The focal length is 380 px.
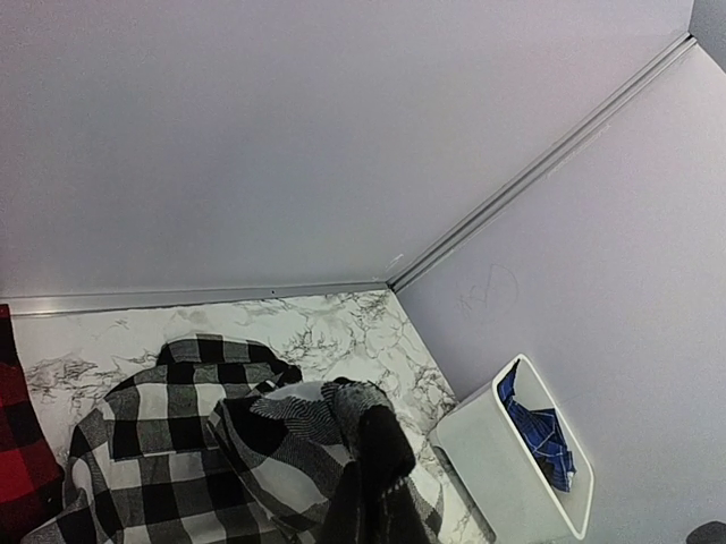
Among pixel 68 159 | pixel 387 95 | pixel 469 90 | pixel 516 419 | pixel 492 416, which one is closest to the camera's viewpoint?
pixel 68 159

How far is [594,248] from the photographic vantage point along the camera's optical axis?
0.70 meters

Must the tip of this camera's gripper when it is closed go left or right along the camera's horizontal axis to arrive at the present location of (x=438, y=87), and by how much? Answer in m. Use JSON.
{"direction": "right", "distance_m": 0.080}

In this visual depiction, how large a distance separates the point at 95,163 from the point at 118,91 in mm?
73

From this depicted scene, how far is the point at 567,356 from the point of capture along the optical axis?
0.74 metres

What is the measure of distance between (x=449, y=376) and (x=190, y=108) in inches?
31.76

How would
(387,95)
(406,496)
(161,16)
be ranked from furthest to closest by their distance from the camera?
(387,95), (161,16), (406,496)

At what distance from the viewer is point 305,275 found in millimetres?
670

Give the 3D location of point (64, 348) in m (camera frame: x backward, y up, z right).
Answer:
(-0.315, -0.074, -0.328)

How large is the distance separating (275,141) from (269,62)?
0.311 ft

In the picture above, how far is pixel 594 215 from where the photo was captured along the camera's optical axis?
27.57 inches

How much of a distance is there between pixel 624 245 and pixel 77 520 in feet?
2.98

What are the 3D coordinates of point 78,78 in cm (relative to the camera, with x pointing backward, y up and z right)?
(-19.2, 14.4, -20.8)

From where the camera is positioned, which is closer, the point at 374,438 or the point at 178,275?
the point at 374,438

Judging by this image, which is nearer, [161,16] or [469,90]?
[161,16]

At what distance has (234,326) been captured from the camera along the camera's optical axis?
0.52 metres

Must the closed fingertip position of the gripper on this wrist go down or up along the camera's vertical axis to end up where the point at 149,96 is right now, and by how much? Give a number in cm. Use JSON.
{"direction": "up", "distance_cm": 19.7}

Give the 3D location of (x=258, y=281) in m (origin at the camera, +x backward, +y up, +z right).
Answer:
(-0.596, -0.003, -0.179)

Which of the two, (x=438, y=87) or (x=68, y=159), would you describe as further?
(x=438, y=87)

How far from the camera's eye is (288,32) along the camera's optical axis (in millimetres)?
262

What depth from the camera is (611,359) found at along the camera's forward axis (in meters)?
0.68

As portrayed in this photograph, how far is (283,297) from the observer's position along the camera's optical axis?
62.6 cm

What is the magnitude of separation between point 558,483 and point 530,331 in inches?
13.23

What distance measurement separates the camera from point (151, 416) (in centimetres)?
34.8

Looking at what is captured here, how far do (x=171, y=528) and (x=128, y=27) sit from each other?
43.1cm

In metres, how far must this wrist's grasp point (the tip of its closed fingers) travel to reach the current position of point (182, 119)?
0.31

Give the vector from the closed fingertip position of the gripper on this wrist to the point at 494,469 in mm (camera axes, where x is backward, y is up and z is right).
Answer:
(-477, -268, 208)
